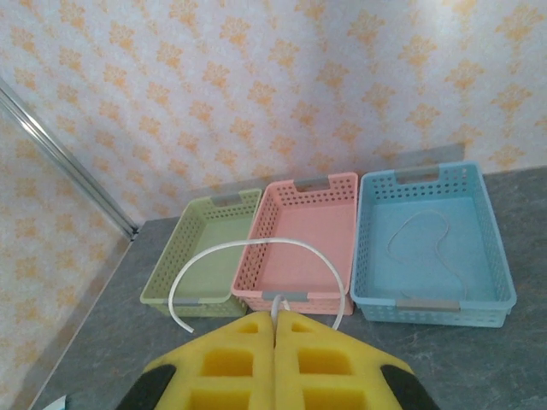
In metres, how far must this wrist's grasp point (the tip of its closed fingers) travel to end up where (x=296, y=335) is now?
0.019

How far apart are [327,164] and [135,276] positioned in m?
0.556

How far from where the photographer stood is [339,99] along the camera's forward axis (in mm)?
633

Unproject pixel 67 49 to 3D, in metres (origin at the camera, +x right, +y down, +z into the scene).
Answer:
(-0.423, -0.307, 0.666)

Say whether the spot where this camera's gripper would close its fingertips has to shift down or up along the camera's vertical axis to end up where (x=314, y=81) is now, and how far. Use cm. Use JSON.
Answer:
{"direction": "up", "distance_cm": 25.9}

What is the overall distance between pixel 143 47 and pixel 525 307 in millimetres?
776

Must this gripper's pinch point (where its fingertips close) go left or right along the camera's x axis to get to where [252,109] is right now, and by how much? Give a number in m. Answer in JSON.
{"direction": "left", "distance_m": 0.050}

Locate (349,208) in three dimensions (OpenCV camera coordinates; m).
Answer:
(0.159, 0.015, 0.739)

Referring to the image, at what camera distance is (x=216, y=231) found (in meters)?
0.850

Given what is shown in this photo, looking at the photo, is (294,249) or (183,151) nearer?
(294,249)

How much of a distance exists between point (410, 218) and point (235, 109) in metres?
0.417

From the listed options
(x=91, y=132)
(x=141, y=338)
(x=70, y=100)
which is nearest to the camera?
(x=141, y=338)

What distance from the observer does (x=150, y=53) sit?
0.639 meters

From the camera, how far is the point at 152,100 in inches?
28.10

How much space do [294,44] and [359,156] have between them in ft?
0.875

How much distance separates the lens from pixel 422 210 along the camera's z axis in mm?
664

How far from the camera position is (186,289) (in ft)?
2.439

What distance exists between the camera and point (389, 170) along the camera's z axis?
723 mm

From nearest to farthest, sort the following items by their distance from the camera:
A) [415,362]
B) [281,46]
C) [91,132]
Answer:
[415,362], [281,46], [91,132]

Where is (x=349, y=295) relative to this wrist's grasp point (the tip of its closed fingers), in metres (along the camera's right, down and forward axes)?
(0.116, 0.114, 0.438)

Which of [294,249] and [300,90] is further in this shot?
[294,249]

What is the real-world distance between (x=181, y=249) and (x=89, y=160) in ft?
1.202

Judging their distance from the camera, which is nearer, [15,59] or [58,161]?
[15,59]

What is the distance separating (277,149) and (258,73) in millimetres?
174

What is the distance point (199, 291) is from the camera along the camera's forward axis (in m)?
0.725

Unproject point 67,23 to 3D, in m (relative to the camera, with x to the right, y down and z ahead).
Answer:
(-0.396, -0.339, 0.627)

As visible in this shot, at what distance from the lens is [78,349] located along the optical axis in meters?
0.737
